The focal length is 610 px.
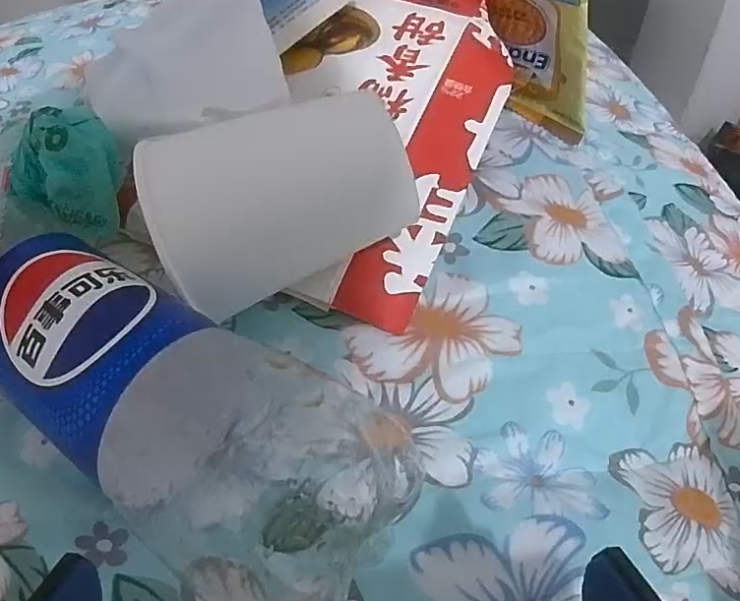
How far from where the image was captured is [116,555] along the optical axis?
163 mm

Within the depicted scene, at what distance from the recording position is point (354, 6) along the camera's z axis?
0.934 feet

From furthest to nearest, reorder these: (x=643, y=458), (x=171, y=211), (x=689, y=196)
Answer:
1. (x=689, y=196)
2. (x=643, y=458)
3. (x=171, y=211)

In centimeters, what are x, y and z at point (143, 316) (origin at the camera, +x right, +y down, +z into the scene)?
(-6.1, 0.3, 15.6)

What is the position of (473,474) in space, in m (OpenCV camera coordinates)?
(0.035, 0.057, 0.194)

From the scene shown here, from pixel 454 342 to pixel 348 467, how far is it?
10.0 cm

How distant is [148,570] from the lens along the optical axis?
0.526ft

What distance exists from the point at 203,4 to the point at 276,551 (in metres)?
0.247

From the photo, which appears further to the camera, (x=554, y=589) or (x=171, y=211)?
(x=171, y=211)

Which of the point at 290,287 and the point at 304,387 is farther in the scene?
the point at 290,287

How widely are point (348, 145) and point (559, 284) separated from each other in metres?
0.119

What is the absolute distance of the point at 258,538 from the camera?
13.7cm

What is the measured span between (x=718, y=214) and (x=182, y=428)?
0.339m

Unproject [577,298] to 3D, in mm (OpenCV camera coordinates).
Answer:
(90, -3, 254)

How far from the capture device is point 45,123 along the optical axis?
0.210m

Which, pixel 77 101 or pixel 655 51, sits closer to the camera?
pixel 77 101

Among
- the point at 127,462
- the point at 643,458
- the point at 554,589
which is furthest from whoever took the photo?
the point at 643,458

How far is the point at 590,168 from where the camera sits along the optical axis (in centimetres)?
32.7

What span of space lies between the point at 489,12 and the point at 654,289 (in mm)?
180

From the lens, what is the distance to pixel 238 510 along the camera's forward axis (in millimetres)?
137

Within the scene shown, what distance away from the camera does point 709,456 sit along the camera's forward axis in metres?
0.209

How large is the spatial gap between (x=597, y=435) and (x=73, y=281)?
187 millimetres

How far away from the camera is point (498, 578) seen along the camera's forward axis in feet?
0.531
